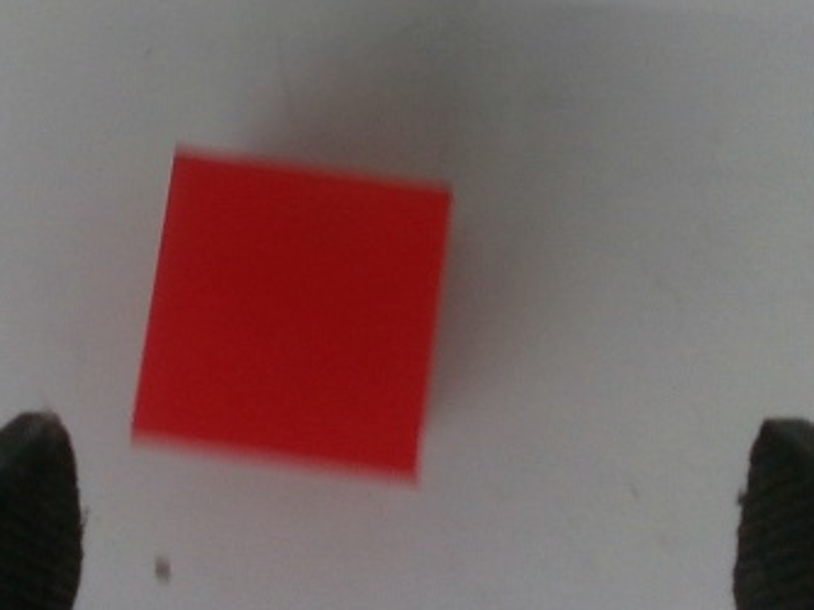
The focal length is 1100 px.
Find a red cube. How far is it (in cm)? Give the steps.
Location: (296, 311)
Opposite edges: (273, 460), (315, 166)
Apparent span = √((315 − 273)² + (460 − 166)²) = 297 px
Physical span ≈ 5.1 cm
Distance = focal length × physical span / apparent span = 1100 × 5.1 / 297 = 18.9 cm
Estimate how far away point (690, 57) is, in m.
0.250
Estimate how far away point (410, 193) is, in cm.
19.3
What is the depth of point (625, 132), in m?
0.249
